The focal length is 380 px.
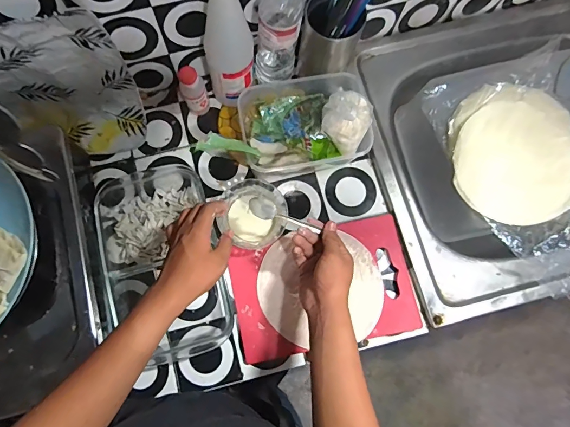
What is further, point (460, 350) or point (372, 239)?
point (460, 350)

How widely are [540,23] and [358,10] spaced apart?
0.431m

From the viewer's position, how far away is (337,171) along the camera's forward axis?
2.181ft

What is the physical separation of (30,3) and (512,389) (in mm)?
1759

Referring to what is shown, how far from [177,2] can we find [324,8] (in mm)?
211

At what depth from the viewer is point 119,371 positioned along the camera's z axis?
0.383m

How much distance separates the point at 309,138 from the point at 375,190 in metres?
0.145

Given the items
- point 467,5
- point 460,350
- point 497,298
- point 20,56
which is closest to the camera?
point 20,56

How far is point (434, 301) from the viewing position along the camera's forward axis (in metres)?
0.611

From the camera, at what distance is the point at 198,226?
459 millimetres

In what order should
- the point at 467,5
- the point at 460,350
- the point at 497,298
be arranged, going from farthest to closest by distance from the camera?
the point at 460,350
the point at 467,5
the point at 497,298

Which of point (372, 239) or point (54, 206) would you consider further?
point (372, 239)

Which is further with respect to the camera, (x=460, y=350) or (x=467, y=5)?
(x=460, y=350)

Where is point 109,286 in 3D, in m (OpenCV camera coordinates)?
(-0.272, 0.113, 0.560)

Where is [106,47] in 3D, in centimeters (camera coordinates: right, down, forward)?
(-26.3, -24.3, 53.2)

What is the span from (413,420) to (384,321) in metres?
0.954

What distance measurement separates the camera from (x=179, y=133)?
661 millimetres

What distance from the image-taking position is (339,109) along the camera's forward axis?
1.630 ft

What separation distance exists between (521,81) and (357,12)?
11.67 inches

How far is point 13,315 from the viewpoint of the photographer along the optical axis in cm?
46.0

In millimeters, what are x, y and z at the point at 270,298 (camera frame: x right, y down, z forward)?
(-25, 137, 604)

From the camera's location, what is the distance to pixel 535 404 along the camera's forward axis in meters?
1.448

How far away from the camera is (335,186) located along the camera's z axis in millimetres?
659
